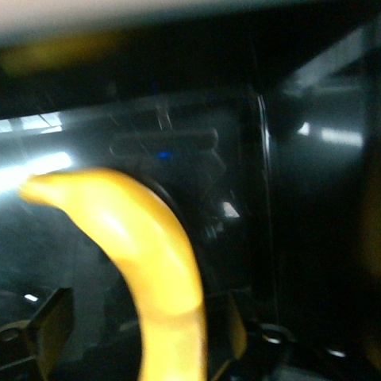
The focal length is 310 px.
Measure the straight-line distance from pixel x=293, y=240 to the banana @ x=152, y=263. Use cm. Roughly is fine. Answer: 8 cm.
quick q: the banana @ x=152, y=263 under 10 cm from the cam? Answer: No.
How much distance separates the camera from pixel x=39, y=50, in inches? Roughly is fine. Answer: 5 in.
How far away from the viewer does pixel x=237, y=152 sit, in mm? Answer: 173 mm.
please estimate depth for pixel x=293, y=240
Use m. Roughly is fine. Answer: 0.17 m.
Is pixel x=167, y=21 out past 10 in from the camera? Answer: No.
